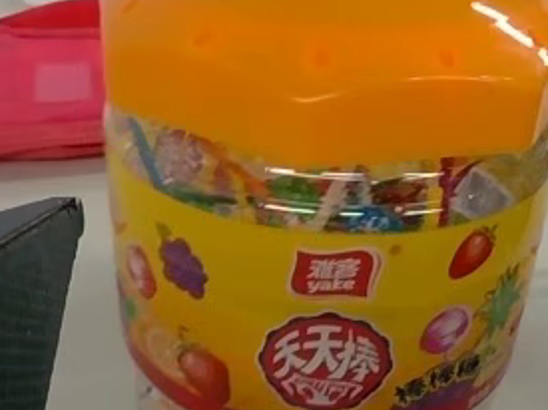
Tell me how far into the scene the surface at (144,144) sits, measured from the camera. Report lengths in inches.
It's about 7.4 in away.
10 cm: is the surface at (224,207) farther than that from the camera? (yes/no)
Yes
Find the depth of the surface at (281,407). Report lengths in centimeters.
Looks like 20.8 cm.
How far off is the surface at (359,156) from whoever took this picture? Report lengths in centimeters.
I'd say 16.4 cm.
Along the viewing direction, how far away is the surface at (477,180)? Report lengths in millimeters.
It's about 176 mm away.
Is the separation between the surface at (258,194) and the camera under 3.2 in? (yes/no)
No
